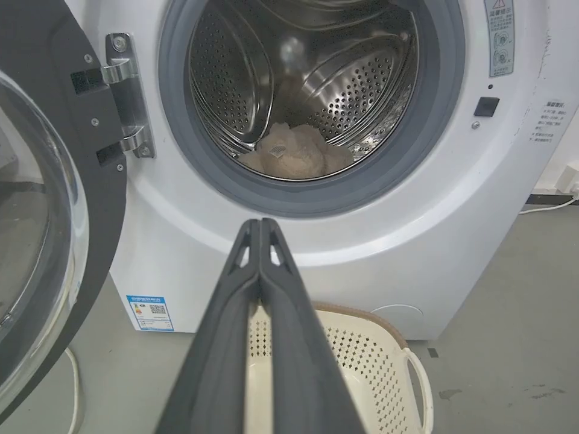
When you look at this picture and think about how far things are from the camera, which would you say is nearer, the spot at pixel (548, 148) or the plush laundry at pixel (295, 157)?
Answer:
The spot at pixel (548, 148).
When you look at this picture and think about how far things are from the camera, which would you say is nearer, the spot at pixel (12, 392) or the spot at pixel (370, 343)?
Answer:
The spot at pixel (12, 392).
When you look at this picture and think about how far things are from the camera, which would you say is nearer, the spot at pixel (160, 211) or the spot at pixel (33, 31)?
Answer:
The spot at pixel (33, 31).
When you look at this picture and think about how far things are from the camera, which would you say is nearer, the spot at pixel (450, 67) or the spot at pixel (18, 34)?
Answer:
The spot at pixel (18, 34).
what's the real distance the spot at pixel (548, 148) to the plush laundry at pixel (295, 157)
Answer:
36 cm.
